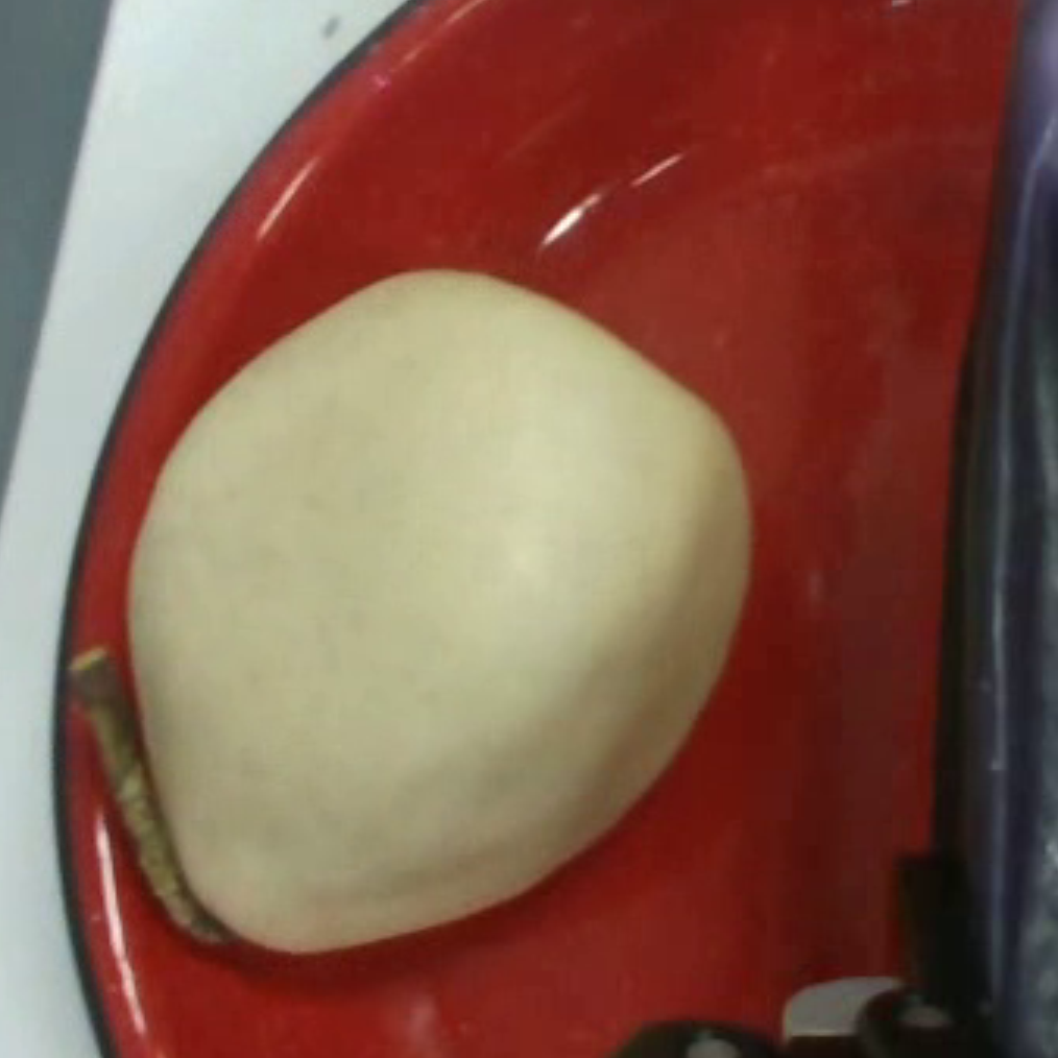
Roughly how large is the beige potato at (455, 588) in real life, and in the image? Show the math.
Real size: about 7.9 cm
Endpoints: (138, 683), (747, 501)
Size in the image = sqrt((747 - 138)^2 + (683 - 501)^2) = 636 px
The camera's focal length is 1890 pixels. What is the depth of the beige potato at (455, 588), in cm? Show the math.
Distance from the camera = focal length * real size / size in the image = 1890 * 7.9 / 636 = 23.5 cm
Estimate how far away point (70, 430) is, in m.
0.30
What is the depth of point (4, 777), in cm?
29.3
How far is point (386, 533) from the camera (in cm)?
22.0
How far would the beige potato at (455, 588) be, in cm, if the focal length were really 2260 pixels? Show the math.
Distance from the camera = focal length * real size / size in the image = 2260 * 7.9 / 636 = 28.1 cm
